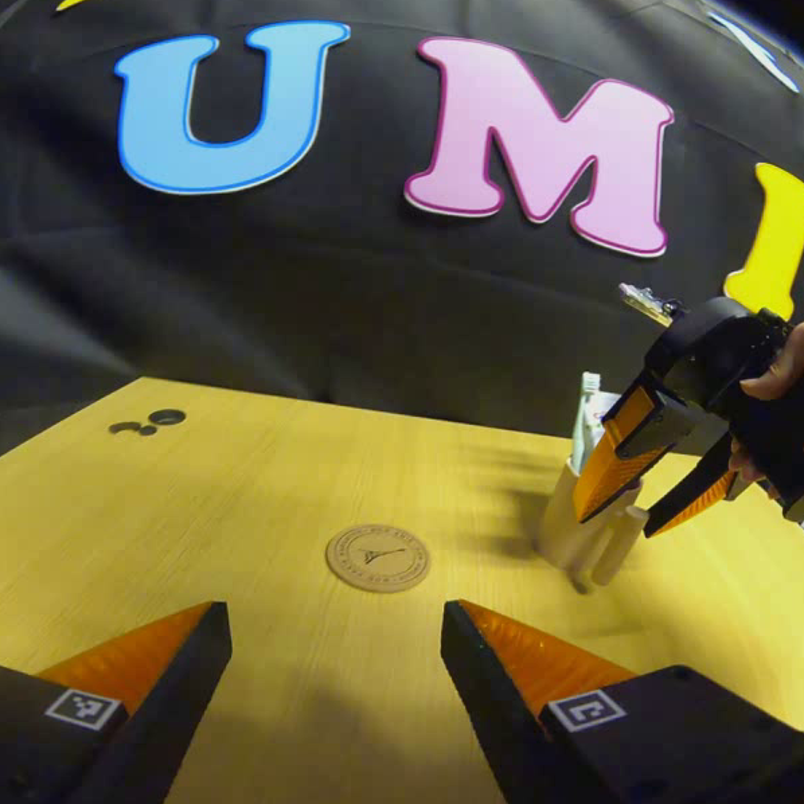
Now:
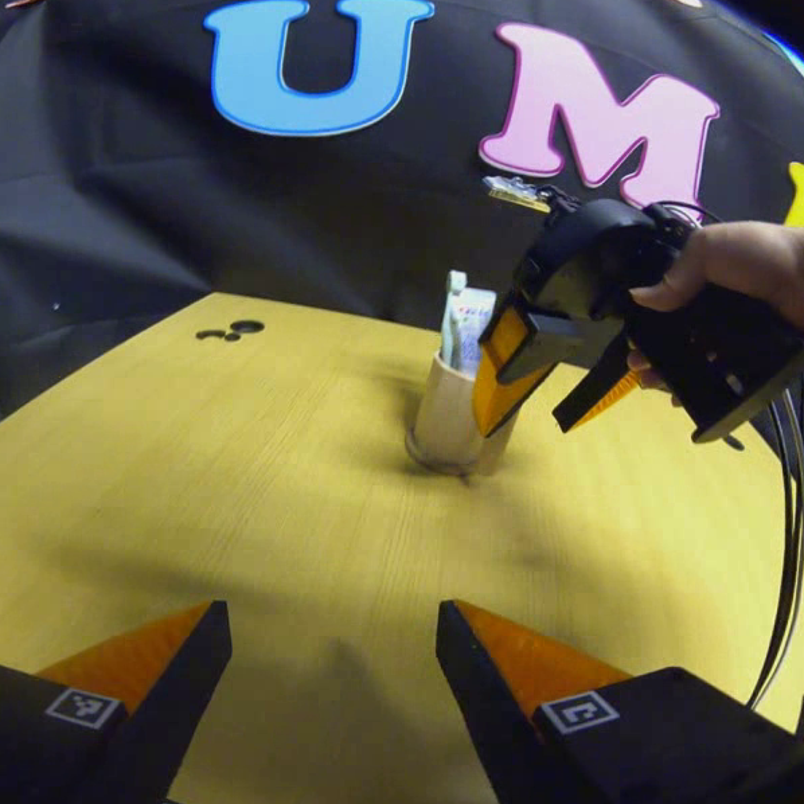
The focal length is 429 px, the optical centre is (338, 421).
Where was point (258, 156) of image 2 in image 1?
[172, 220]
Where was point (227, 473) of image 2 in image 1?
[108, 601]
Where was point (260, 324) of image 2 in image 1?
[182, 414]
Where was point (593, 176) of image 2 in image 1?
[538, 210]
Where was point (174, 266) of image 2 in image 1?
[95, 349]
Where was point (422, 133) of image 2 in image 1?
[342, 179]
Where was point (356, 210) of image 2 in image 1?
[278, 276]
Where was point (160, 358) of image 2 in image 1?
[65, 453]
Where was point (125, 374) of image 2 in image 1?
[26, 472]
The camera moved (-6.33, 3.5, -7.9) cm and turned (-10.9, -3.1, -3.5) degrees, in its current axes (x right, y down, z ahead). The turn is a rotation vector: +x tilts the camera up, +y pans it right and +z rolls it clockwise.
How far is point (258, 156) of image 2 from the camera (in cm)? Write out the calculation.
Match in image 1: (172, 220)
Lens distortion: too large to triangulate
Estimated depth ≈ 52.4 cm
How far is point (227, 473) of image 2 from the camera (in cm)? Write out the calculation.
Match in image 1: (108, 601)
Lens distortion: too large to triangulate
Estimated depth ≈ 36.8 cm
